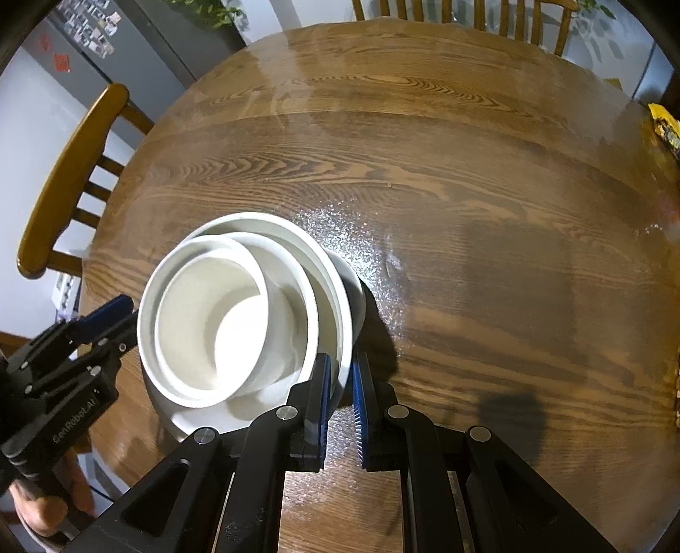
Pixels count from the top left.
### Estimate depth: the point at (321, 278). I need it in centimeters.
Approximately 12.6cm

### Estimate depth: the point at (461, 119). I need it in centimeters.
Approximately 22.2cm

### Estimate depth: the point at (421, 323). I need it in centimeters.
Approximately 17.7cm

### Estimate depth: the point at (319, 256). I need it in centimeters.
Approximately 12.2cm

